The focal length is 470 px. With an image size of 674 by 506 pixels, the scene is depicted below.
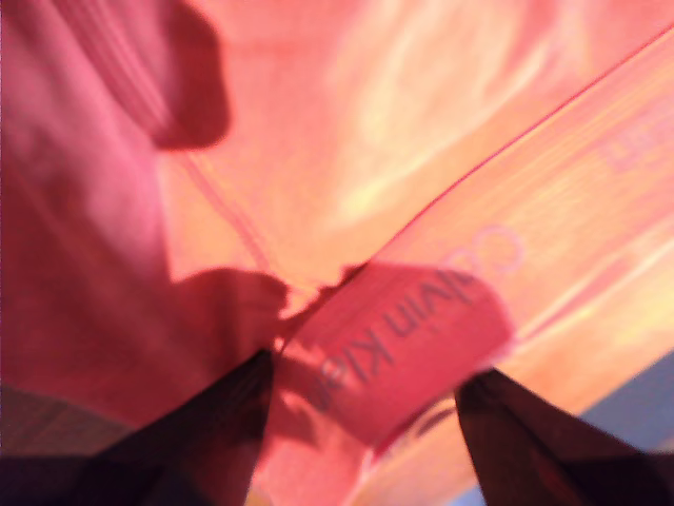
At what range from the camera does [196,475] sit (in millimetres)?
85

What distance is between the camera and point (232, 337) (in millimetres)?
127

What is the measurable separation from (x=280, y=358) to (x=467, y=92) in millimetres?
82

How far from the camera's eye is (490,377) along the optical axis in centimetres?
10.9

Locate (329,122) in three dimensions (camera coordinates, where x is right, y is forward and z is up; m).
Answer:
(-0.004, 0.104, 0.031)

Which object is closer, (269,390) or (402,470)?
(269,390)

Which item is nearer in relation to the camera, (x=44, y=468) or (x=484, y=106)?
(x=44, y=468)

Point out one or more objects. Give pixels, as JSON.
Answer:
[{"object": "printed band", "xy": [411, 337]}]

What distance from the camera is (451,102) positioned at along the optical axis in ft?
0.35

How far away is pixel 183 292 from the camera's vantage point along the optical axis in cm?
11.7

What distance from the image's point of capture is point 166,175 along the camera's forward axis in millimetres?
103

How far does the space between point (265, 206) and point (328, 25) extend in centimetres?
4.0

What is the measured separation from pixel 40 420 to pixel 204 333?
0.163ft

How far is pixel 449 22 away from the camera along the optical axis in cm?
10.0

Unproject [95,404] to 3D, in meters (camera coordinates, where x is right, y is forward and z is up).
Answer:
(-0.068, 0.128, -0.038)

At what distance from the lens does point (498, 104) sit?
111 mm

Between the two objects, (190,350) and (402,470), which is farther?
(402,470)

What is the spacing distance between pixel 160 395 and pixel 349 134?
0.09 m
